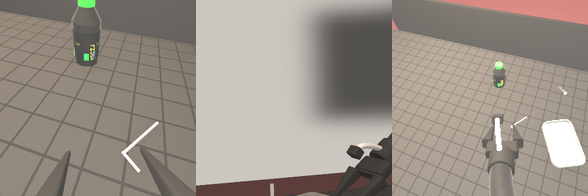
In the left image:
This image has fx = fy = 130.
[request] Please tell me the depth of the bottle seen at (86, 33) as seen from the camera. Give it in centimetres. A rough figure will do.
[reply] approximately 23 cm
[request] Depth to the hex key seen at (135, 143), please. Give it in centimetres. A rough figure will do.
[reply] approximately 17 cm
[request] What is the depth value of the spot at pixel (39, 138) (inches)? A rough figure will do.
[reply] approximately 7 in
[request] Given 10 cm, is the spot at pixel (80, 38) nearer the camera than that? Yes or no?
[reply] no
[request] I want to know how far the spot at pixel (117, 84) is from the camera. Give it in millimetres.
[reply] approximately 251 mm
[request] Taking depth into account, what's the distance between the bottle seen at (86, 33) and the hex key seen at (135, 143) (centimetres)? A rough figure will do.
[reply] approximately 20 cm
